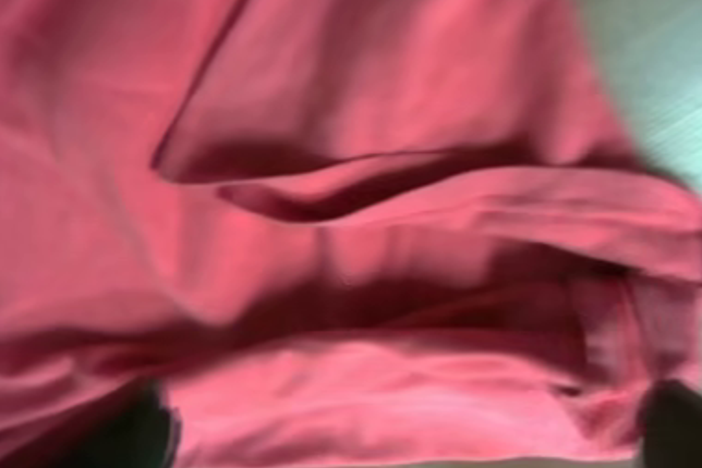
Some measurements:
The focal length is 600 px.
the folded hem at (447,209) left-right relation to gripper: right
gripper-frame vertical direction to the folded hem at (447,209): down
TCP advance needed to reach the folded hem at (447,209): 13.8 centimeters
